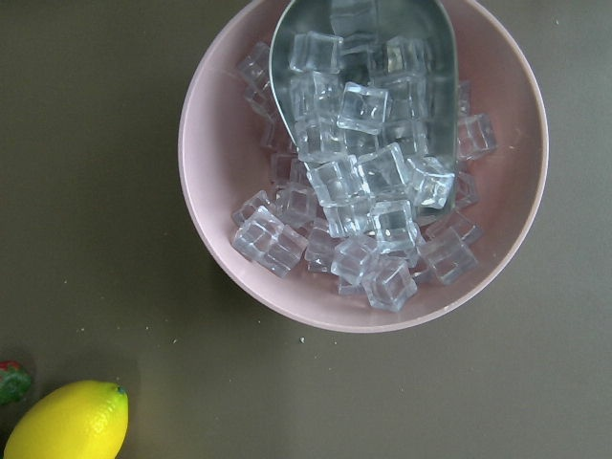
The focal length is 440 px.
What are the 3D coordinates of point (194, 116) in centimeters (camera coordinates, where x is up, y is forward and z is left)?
(6.3, 24.8, 6.3)

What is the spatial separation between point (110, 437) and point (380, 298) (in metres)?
0.207

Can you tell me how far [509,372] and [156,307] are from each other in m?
0.273

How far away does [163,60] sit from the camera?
34.2 centimetres

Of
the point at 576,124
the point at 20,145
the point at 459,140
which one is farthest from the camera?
the point at 20,145

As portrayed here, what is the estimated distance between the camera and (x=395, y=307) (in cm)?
25.5

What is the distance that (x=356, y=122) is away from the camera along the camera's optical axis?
0.245 metres

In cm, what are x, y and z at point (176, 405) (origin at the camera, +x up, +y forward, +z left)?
(-13.8, 34.3, 10.1)

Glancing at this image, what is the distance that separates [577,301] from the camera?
32.8cm

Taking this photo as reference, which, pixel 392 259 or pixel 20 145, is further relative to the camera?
pixel 20 145

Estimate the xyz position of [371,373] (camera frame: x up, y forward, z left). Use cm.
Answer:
(-11.0, 33.6, -4.9)

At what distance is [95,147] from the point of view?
0.345 metres

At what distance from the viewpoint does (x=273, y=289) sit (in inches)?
10.26

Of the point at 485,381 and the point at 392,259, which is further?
the point at 485,381

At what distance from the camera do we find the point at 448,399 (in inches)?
13.12

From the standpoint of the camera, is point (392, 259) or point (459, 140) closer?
point (392, 259)

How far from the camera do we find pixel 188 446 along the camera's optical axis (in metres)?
0.343

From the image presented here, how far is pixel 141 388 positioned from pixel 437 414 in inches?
8.99

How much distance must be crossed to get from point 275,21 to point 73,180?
0.205 meters

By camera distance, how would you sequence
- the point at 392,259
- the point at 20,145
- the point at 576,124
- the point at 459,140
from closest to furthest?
the point at 392,259
the point at 459,140
the point at 576,124
the point at 20,145

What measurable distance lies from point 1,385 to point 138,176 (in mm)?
182

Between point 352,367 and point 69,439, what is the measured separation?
0.650ft

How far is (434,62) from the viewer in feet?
0.783
